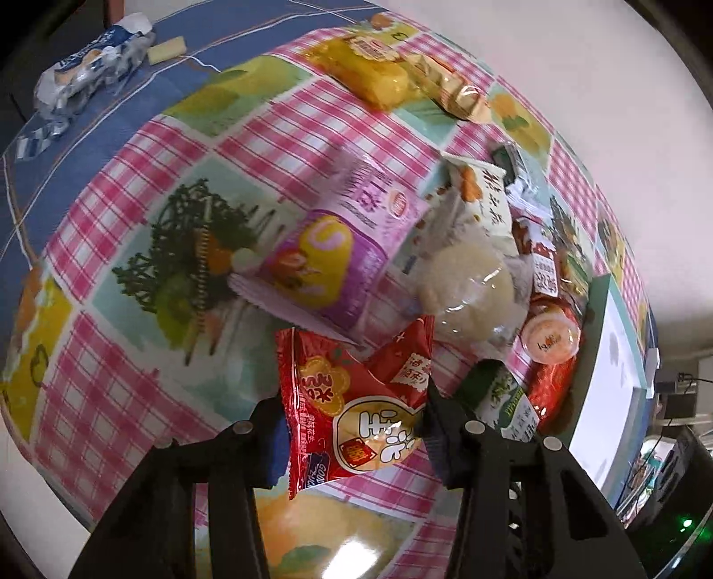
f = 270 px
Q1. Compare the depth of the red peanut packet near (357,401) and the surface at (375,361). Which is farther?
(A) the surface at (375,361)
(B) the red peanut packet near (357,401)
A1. A

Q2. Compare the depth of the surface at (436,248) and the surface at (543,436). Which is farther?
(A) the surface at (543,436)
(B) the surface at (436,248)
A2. A

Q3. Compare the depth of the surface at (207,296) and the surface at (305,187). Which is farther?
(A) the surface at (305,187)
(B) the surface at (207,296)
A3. A

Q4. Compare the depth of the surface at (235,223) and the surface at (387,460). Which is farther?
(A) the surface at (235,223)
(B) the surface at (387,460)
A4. A

